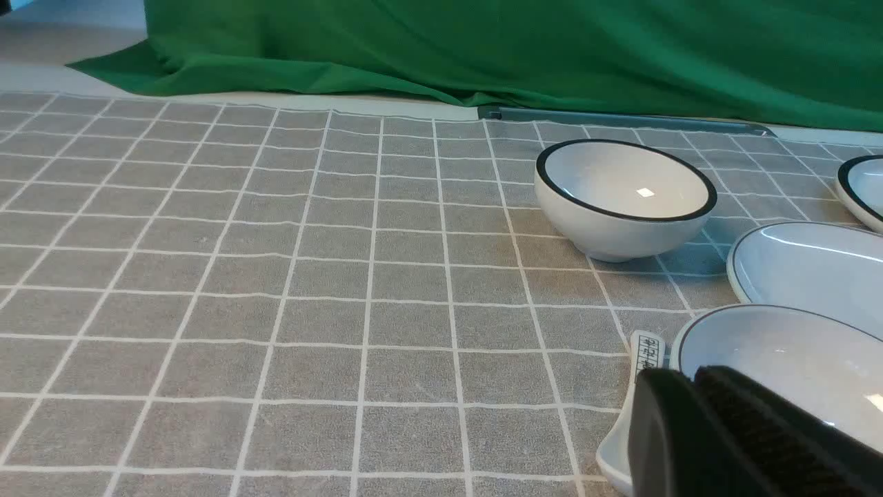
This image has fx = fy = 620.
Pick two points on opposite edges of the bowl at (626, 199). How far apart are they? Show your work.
True span ≈ 10.2 cm
Opposite edges: (535, 190), (708, 215)
Span in pixels = √((708 − 535)² + (215 − 190)²) = 175 px
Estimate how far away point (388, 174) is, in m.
0.48
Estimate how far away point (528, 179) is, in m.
0.49
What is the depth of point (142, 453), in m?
0.26
